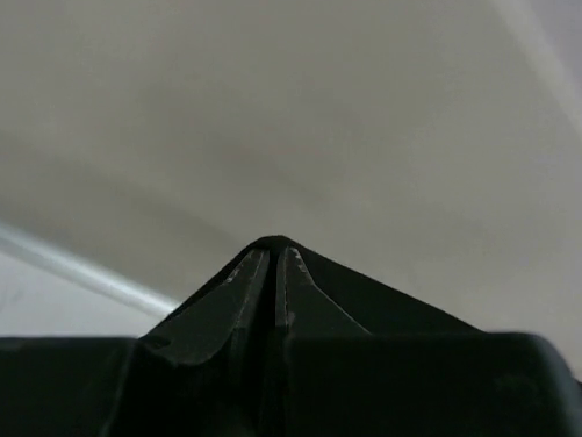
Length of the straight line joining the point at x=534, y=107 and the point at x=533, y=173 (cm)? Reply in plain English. Going straight from the point at x=534, y=107 to the point at x=533, y=173 covers 8.3 cm.
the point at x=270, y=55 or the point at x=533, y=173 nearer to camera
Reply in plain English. Between the point at x=270, y=55 and the point at x=533, y=173, the one more in the foreground is the point at x=270, y=55.
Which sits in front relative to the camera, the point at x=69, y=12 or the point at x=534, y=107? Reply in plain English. Of the point at x=534, y=107 and the point at x=69, y=12, the one nearer the lens is the point at x=69, y=12.
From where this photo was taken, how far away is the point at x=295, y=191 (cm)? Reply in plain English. The point at x=295, y=191 appears at a camera distance of 47.4 cm.
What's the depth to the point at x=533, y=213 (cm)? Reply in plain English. Seen from the camera, the point at x=533, y=213 lies at a depth of 49.3 cm.
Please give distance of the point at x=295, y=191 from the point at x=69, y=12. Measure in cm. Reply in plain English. The distance of the point at x=295, y=191 from the point at x=69, y=12 is about 25.6 cm.
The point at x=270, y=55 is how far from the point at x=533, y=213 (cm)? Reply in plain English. The point at x=270, y=55 lies at a distance from the point at x=533, y=213 of about 33.7 cm.
